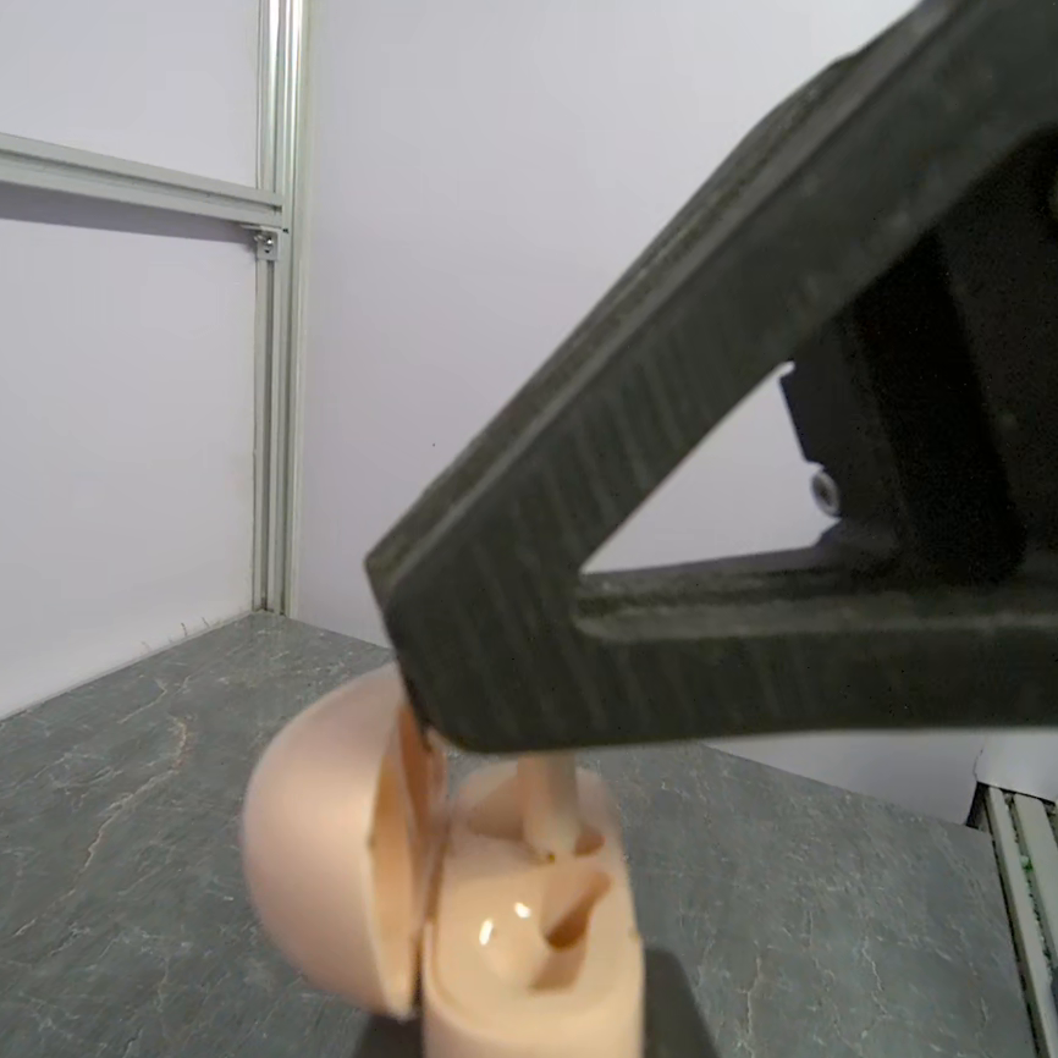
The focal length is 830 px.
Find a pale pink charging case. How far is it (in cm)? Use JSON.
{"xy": [445, 908], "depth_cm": 7.5}
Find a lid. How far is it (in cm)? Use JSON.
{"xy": [340, 837], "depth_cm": 7.0}
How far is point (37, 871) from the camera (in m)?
0.482
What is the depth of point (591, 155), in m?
0.720
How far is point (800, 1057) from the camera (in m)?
0.414
